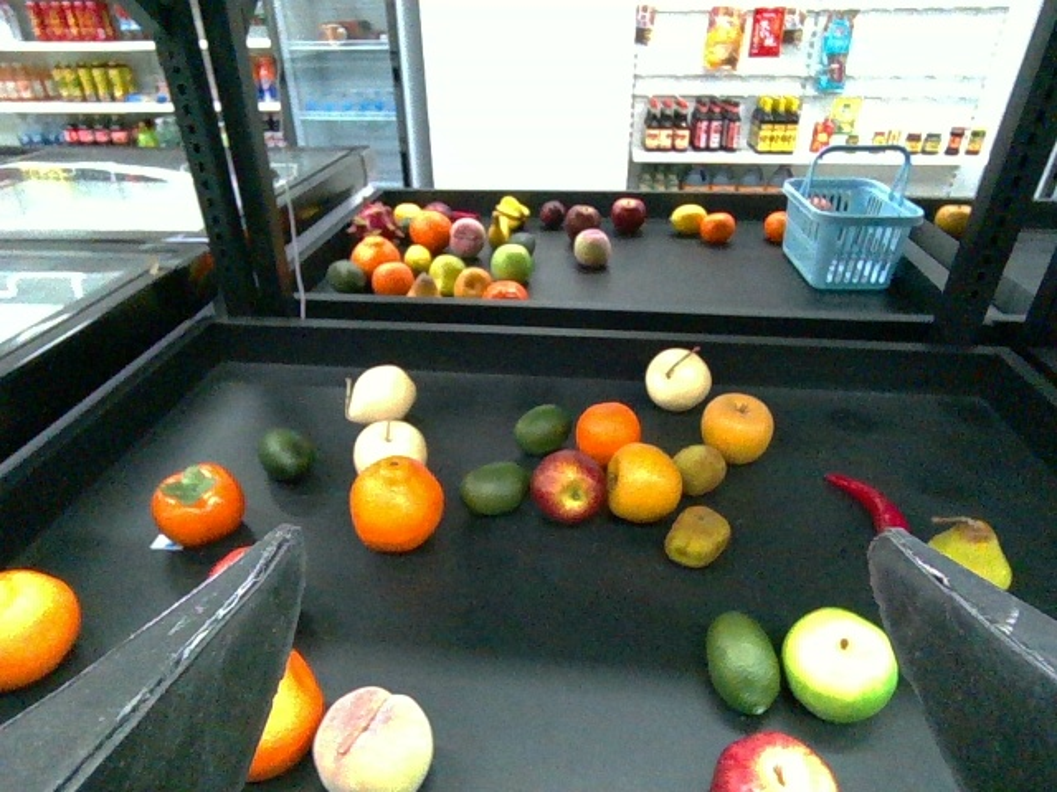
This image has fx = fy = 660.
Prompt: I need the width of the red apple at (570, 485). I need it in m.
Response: 0.079 m

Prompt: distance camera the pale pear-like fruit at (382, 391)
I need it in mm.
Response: 864 mm

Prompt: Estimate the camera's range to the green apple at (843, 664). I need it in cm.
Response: 51.1 cm

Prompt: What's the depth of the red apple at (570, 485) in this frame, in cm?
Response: 70.4 cm

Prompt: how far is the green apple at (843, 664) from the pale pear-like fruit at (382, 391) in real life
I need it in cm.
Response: 60.4 cm

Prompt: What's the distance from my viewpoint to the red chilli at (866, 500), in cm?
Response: 72.8 cm

